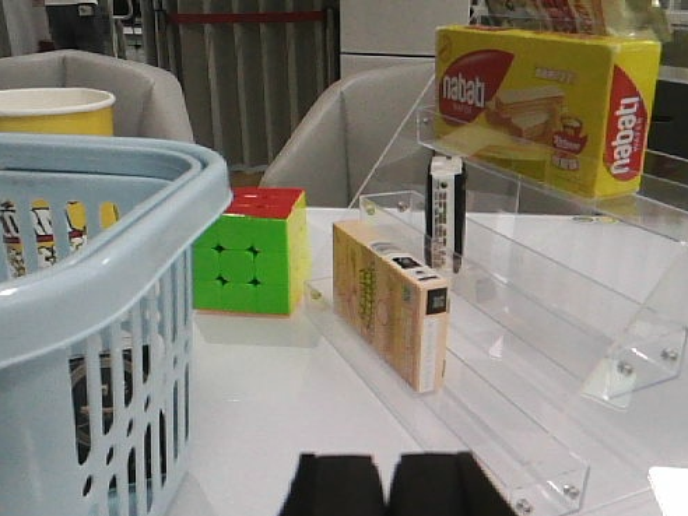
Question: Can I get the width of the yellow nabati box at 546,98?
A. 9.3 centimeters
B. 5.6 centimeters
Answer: A. 9.3 centimeters

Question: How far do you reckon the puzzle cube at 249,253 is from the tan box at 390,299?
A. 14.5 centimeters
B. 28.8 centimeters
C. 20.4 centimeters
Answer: A. 14.5 centimeters

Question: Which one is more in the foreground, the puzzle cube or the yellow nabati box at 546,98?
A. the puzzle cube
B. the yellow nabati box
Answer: B. the yellow nabati box

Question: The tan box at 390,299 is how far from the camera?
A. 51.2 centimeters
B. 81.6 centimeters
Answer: A. 51.2 centimeters

